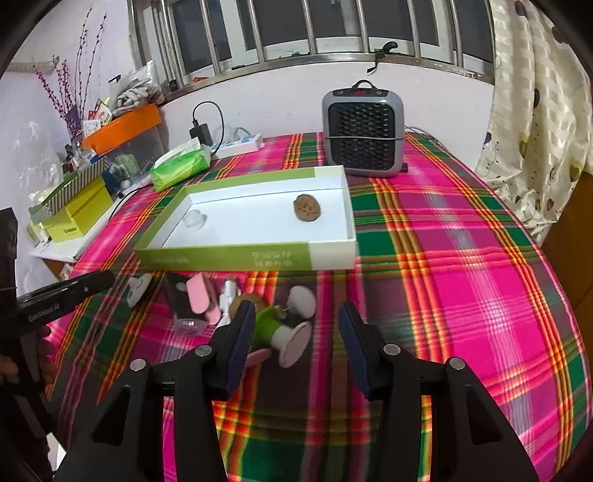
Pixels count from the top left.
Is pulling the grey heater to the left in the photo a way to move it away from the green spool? no
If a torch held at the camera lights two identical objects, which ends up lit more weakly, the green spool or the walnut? the walnut
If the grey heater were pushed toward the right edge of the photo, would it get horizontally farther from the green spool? yes
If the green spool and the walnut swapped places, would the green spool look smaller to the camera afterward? yes
